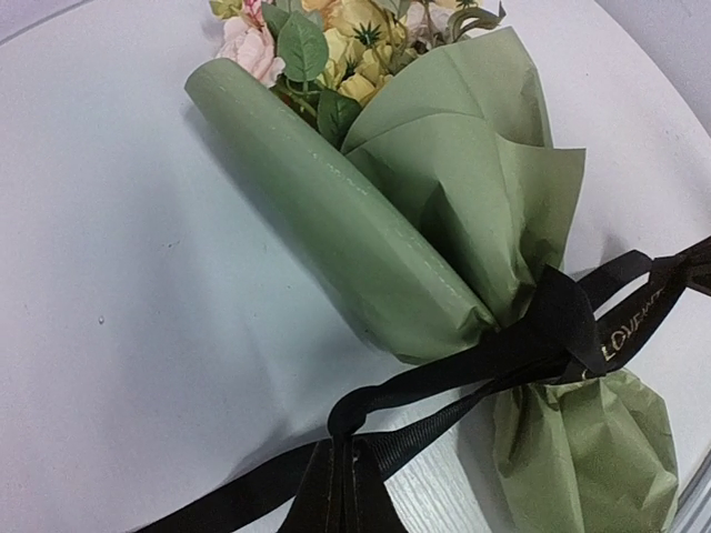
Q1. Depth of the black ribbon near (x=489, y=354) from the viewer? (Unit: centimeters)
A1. approx. 13.8 cm

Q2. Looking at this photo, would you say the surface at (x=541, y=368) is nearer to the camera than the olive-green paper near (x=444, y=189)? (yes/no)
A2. yes

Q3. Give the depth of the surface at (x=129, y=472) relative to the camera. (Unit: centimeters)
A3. approx. 16.3 cm

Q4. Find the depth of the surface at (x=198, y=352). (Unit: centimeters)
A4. approx. 19.3 cm

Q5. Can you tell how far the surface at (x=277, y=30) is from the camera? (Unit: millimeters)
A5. approx. 206 mm

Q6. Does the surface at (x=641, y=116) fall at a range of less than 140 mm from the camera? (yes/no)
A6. no

